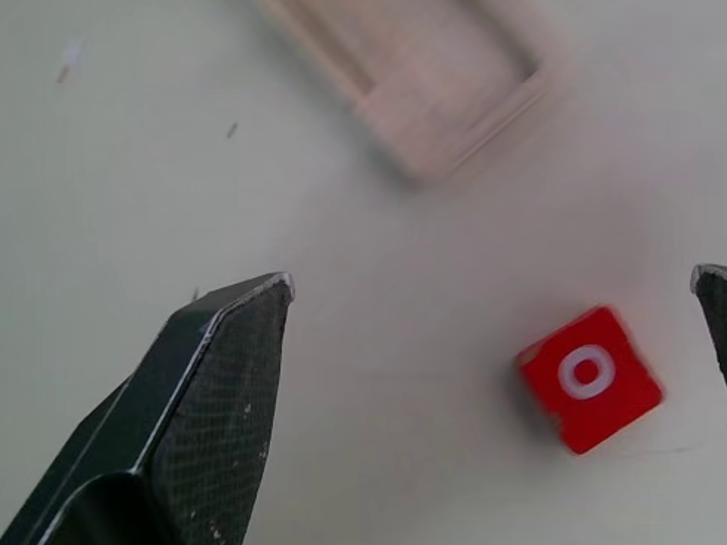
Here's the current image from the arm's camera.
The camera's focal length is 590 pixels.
Prompt: i wonder if the red block located at (586, 374) is wider than 6 cm
Reply YES or NO.
Response: NO.

